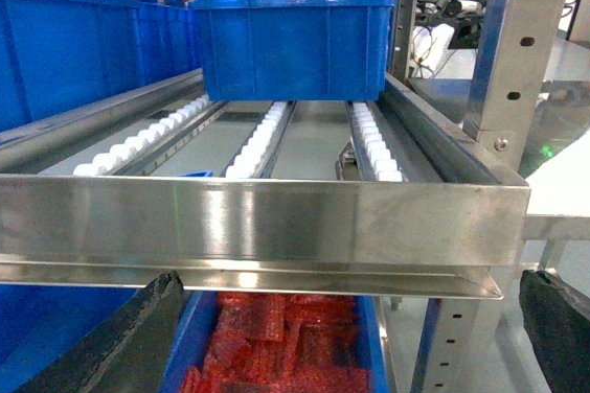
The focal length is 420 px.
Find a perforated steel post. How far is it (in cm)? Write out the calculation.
Location: (513, 50)
Opposite edges: (482, 34), (550, 53)
Size in pixels = √((550 − 482)² + (53 − 34)²) = 71 px
Physical size ≈ 6.5 cm
Distance = focal length × physical size ÷ size in pixels = 420 × 6.5 ÷ 71 = 38.5 cm
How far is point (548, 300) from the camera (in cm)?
8.9
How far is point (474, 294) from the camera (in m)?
0.363
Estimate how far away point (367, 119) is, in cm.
64.1
